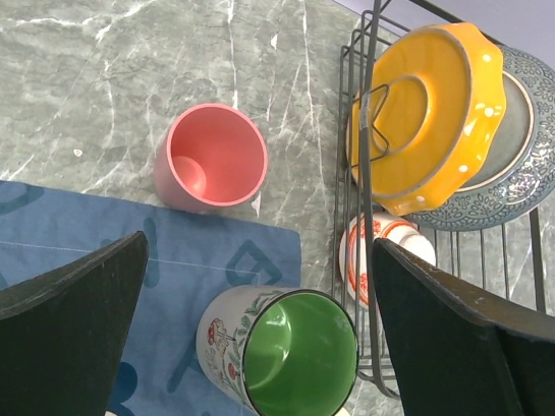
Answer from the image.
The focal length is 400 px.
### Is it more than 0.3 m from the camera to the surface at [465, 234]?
Yes

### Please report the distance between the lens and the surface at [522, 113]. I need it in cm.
38.1 cm

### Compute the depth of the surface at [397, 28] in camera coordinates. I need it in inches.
22.0 in

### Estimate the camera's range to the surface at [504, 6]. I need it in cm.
51.0 cm

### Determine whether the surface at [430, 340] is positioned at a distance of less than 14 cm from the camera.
Yes

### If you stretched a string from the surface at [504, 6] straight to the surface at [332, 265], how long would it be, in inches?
16.0 in

